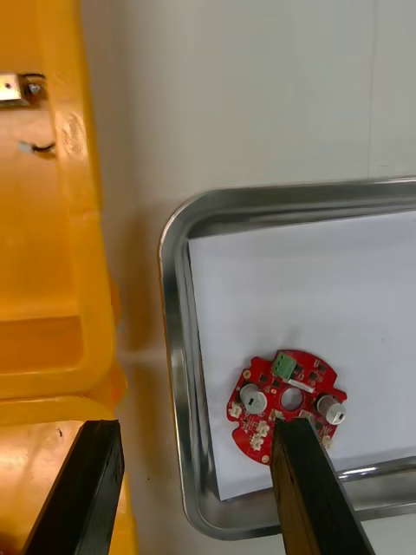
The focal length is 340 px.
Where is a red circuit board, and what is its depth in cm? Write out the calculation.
Position in the image: (255, 436)
Edge pixels: (230, 420), (337, 389)
Size in the image = √((337 - 230)² + (420 - 389)²) = 111 px
Actual size ≈ 8.7 cm
Depth = focal length × actual size / size in the image = 340 × 8.7 / 111 = 26.6 cm
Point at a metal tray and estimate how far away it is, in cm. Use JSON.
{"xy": [377, 490], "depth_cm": 27.1}
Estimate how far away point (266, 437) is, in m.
0.254
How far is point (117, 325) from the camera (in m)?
0.242
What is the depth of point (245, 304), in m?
0.244
